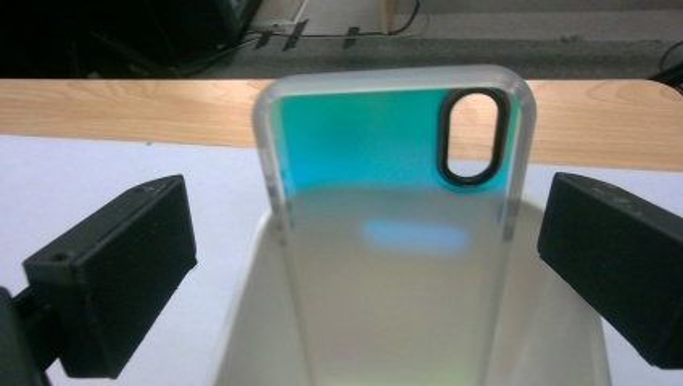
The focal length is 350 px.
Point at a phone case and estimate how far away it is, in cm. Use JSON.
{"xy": [397, 227], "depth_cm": 11.9}
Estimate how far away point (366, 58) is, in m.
1.404
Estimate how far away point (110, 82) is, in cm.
39.5
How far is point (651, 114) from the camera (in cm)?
25.1
